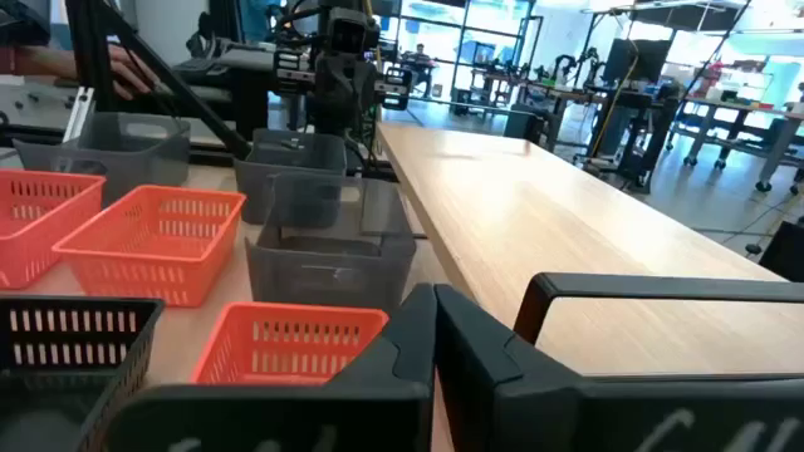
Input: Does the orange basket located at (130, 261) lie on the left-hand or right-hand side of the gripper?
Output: Left
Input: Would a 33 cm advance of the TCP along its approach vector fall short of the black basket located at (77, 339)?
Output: Nope
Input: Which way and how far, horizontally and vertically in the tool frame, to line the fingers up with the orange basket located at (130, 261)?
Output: Left 227 mm; down 84 mm
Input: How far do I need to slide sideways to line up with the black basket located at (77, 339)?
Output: Left 229 mm
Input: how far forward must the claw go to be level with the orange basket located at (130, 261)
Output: 198 mm
